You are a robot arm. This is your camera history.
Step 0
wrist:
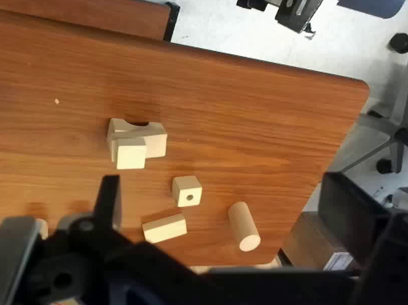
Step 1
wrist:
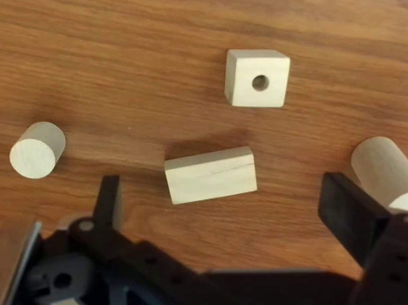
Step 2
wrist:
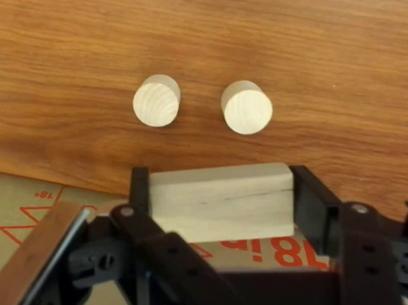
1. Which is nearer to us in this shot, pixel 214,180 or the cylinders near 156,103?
Pixel 214,180
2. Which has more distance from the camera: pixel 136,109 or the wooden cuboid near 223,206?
Pixel 136,109
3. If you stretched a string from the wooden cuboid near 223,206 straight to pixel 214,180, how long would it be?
1.2 cm
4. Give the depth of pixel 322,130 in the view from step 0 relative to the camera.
53.4 cm
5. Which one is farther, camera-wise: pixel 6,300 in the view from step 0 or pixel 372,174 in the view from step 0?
Pixel 372,174 in the view from step 0
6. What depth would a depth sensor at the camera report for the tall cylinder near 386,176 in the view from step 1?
24.4 cm
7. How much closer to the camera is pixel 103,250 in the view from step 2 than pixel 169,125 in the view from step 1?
15.1 cm
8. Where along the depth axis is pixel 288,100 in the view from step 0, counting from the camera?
48.4 cm
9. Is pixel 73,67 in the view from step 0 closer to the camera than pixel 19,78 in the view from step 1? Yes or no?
No
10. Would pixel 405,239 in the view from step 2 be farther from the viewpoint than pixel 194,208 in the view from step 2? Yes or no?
No
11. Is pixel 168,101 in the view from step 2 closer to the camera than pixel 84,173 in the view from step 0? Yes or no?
Yes
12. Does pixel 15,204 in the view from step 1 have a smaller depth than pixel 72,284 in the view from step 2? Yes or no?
No
